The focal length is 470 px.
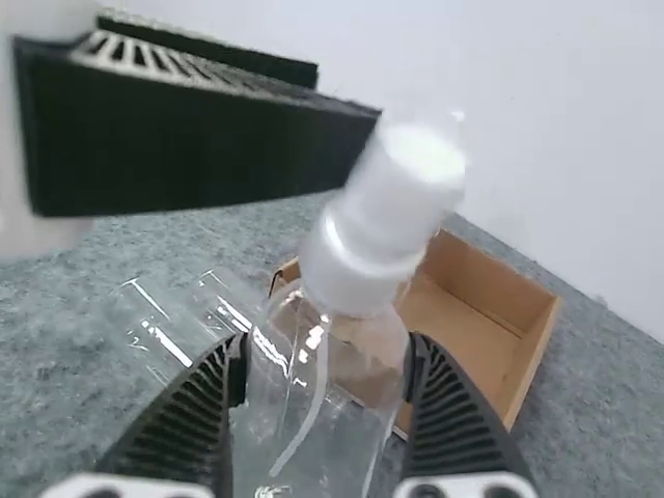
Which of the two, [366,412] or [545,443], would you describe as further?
[545,443]

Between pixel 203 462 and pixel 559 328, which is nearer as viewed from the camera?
pixel 203 462

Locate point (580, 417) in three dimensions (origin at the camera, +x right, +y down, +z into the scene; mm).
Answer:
(171, 120, 336)

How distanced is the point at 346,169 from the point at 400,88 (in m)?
0.453

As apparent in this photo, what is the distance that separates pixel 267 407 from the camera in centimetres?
12.0

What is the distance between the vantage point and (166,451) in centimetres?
8.3

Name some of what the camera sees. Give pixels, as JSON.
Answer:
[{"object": "clear bottle", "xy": [312, 410]}]

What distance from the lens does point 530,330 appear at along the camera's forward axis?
0.363m

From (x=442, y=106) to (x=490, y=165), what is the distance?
79mm

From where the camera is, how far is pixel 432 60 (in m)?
0.476

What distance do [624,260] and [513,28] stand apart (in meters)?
0.234

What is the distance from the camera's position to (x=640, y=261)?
1.384ft

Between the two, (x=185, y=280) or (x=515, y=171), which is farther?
(x=515, y=171)

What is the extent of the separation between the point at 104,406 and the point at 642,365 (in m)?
0.414

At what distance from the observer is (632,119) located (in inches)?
15.33

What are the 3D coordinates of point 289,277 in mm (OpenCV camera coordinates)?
(-33, 18, 296)

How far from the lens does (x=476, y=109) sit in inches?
18.31

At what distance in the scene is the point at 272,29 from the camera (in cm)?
58.5
